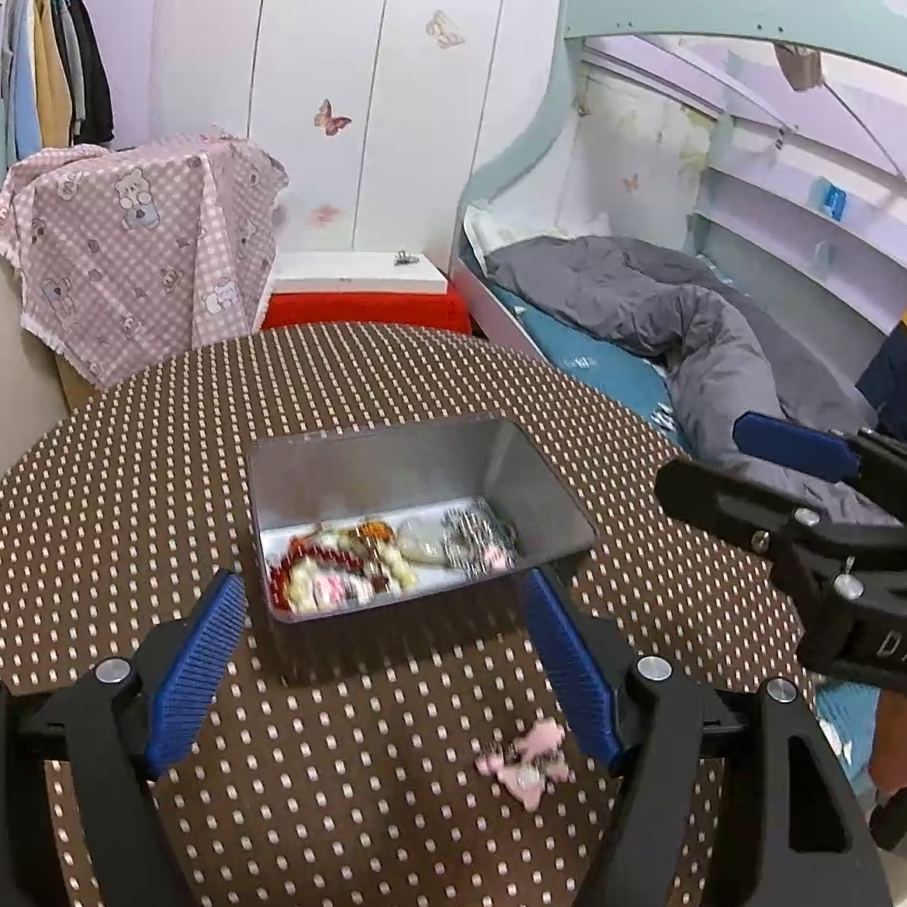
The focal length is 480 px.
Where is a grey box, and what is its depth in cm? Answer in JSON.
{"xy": [305, 478], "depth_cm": 23.6}
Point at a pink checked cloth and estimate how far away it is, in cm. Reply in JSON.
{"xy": [141, 254], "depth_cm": 82.2}
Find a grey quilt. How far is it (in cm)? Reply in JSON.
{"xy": [650, 299], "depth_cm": 103.9}
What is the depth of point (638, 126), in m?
1.36
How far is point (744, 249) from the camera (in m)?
1.41
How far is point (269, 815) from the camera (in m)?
0.15
